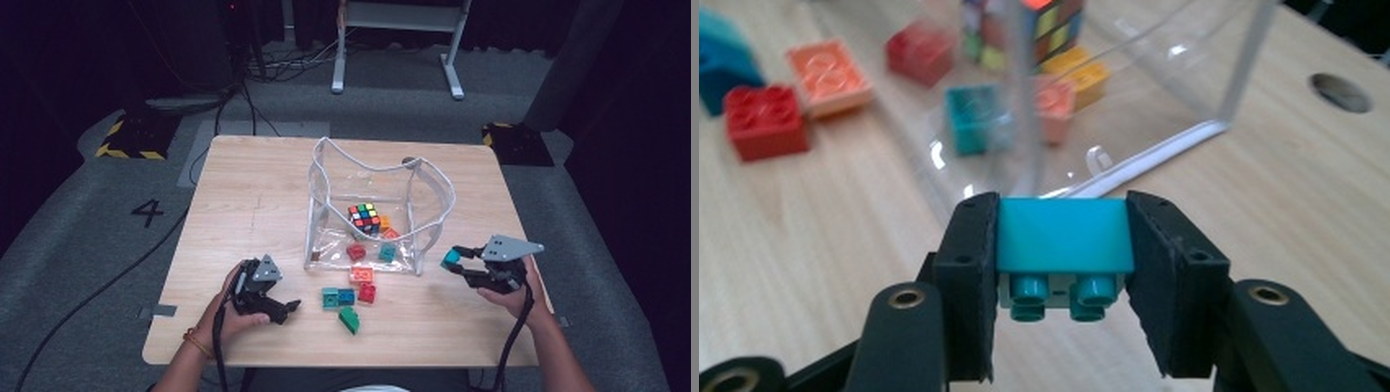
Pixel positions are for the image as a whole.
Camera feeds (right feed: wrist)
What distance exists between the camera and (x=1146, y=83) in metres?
0.303

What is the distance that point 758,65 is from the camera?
244 millimetres

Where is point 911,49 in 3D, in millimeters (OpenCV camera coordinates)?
(-79, -87, 248)

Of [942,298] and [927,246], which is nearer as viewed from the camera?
[942,298]

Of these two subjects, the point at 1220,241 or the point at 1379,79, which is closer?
the point at 1220,241

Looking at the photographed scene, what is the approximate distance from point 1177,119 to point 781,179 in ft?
0.775

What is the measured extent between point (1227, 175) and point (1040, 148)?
0.161m

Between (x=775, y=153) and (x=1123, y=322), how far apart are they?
0.614 feet

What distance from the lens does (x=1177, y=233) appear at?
80 millimetres

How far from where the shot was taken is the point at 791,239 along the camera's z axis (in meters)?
0.183

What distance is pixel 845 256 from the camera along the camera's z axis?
183 millimetres

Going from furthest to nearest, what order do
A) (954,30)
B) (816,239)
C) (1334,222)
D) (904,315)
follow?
1. (954,30)
2. (1334,222)
3. (816,239)
4. (904,315)

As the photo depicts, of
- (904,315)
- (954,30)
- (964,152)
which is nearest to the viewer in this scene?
(904,315)

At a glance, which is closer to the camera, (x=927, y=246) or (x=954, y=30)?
(x=927, y=246)

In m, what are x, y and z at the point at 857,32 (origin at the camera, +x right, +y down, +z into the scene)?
(-0.127, -0.111, 0.279)

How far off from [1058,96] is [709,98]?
181 millimetres

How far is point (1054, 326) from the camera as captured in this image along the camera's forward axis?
18.2 cm

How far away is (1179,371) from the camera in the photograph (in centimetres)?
7.7

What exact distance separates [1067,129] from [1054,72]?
1.79 inches

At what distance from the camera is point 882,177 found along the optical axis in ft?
0.696

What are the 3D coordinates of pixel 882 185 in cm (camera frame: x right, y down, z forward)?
(-8.2, -0.5, 20.9)

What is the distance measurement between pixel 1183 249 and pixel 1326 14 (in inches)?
88.19

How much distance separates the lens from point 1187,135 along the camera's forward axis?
269 millimetres
